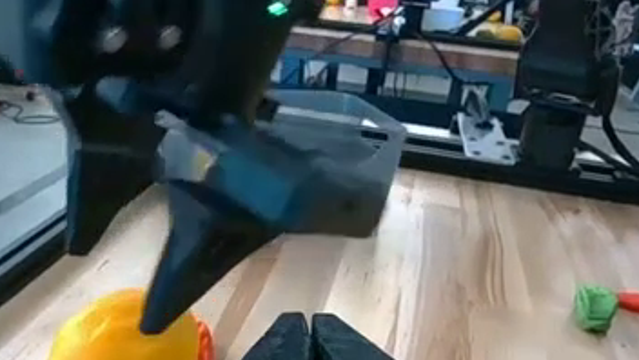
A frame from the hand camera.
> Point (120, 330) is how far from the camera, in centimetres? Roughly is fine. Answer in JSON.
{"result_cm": 25}
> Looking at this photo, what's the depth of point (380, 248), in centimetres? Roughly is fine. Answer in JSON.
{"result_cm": 47}
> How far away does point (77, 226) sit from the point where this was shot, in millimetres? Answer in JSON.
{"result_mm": 266}
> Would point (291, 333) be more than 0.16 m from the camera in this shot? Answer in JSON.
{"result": false}
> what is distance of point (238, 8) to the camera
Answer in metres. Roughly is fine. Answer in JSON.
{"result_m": 0.21}
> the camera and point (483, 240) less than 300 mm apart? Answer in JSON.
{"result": false}
